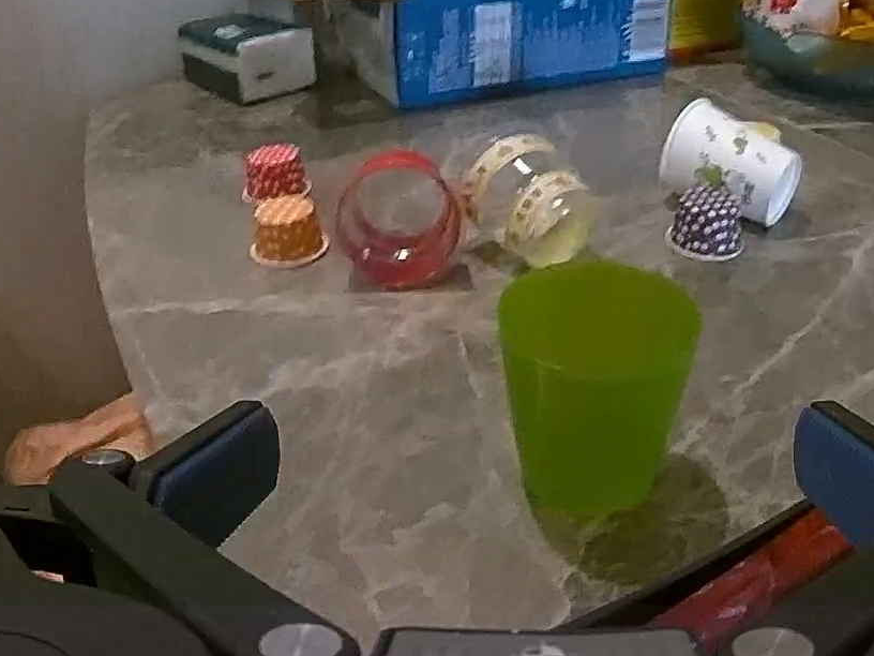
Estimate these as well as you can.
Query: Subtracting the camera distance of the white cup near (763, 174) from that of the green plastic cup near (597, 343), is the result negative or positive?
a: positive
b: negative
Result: b
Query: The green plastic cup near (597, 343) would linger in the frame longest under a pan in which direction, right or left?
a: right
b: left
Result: a
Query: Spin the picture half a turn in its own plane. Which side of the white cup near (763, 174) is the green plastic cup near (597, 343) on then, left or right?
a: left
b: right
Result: b
